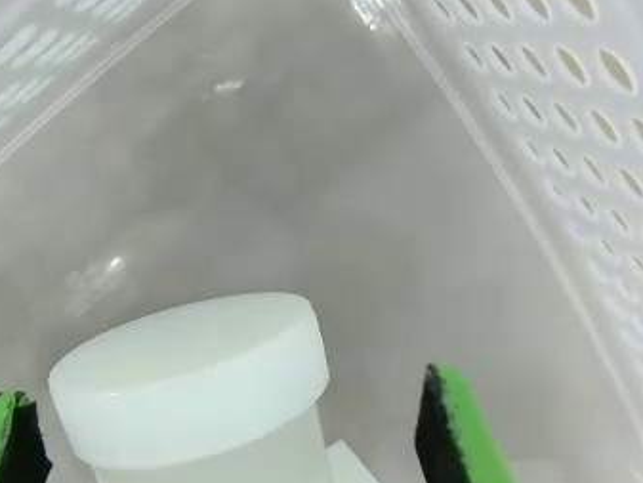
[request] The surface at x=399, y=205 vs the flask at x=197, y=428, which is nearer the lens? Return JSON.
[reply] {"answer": "flask at x=197, y=428"}
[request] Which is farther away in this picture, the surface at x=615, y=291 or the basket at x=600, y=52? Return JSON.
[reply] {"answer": "surface at x=615, y=291"}
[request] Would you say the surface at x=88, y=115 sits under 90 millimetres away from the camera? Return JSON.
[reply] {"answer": false}
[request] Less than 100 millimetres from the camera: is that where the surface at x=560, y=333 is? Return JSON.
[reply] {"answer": false}
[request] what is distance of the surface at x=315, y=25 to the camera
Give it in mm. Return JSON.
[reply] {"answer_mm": 142}
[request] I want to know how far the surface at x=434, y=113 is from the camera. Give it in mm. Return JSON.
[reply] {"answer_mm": 153}
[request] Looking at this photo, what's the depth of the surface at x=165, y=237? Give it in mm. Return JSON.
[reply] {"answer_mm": 150}
